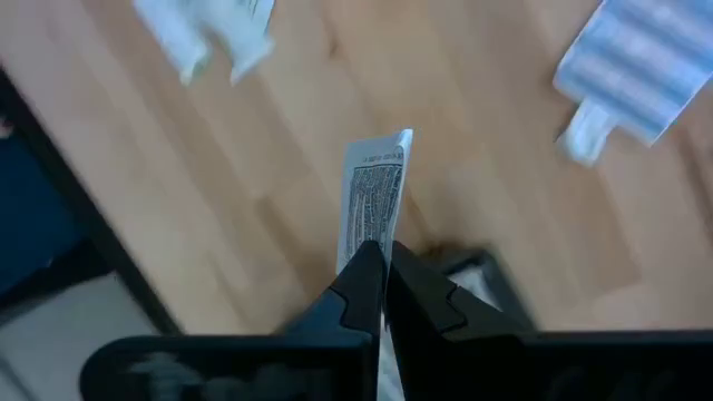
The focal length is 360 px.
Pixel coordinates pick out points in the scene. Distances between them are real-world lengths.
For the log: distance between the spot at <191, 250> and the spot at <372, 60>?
15.8 cm.
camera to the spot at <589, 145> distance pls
17.7 cm.
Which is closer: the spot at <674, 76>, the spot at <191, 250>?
The spot at <674, 76>.
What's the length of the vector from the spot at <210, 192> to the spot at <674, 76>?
24.3 cm.
